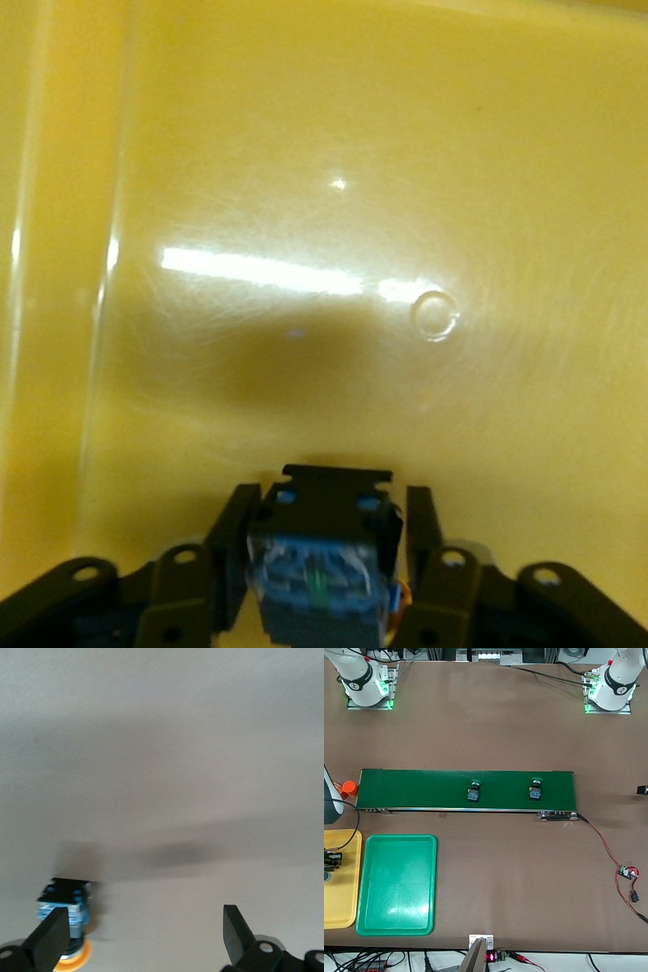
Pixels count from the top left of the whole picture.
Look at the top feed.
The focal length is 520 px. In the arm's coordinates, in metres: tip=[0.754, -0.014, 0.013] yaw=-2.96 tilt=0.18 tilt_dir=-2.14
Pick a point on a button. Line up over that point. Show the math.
Button: at (435, 316)
Where the gripper would land: (336, 516)
Error right in the image ≈ 0.035 m
Error up in the image ≈ 0.063 m
Image right, in the arm's axes = (cos(yaw), sin(yaw)) = (cos(-2.96), sin(-2.96)) = (-0.984, -0.181)
Image up, in the arm's axes = (-sin(yaw), cos(yaw)) = (0.181, -0.984)
Move = error right × image right + error up × image up = 0.035 × (-0.984, -0.181) + 0.063 × (0.181, -0.984) = (-0.023, -0.068) m
Target = tip + move = (0.754, -0.014) + (-0.023, -0.068) = (0.731, -0.082) m
Distance to move = √((-0.023)² + (-0.068)²) = 0.072 m
Lined up before the move (within 0.02 m)? 0.072 ≥ 0.02, so no
